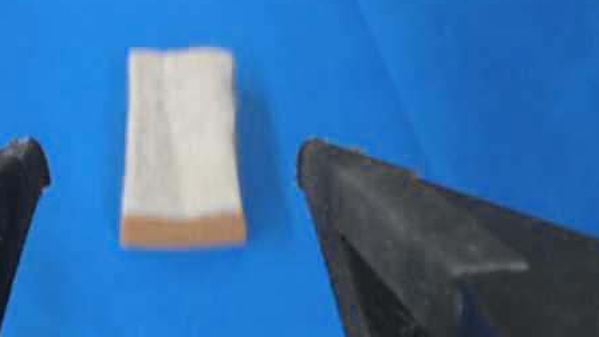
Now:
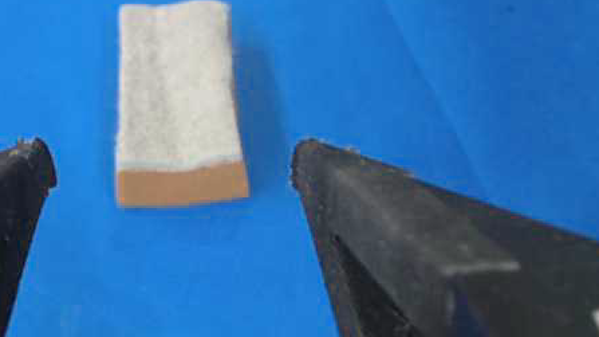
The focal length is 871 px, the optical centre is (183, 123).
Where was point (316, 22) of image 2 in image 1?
[316, 72]
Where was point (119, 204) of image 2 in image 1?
[125, 247]
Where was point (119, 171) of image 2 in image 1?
[125, 214]
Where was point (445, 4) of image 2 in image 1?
[438, 59]
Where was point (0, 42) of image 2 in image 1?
[14, 80]
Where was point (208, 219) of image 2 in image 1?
[208, 264]
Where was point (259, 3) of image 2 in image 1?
[261, 51]
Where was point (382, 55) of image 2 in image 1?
[377, 108]
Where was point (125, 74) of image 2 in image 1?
[133, 121]
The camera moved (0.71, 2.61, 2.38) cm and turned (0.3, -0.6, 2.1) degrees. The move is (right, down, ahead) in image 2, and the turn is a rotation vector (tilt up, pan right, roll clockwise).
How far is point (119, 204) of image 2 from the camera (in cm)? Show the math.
In image 1: (125, 247)
Lens distortion: small
Without the rotation = (125, 247) rotated by (-0.3, 0.6, -2.1) degrees = (139, 253)
Shift in y = 253 - 204 = 49 px
Pixels from centre = 253 - 123 = 130 px
Depth = (focal length * move down - pixels from centre * move ahead) / shift = (871 * 2.61 - 130 * 2.38) / 49 = (2273.31 - 309.4) / 49 = 1963.91 / 49 = 40.1 cm
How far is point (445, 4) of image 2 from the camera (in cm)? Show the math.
In image 1: (438, 59)
Lens distortion: small
Without the rotation = (438, 59) rotated by (-0.3, 0.6, -2.1) degrees = (445, 54)
Shift in y = 54 - 4 = 50 px
Pixels from centre = 54 - 123 = -69 px
Depth = (focal length * move down - pixels from centre * move ahead) / shift = (871 * 2.61 - (-69) * 2.38) / 50 = (2273.31 - (-164.22)) / 50 = 2437.53 / 50 = 48.8 cm
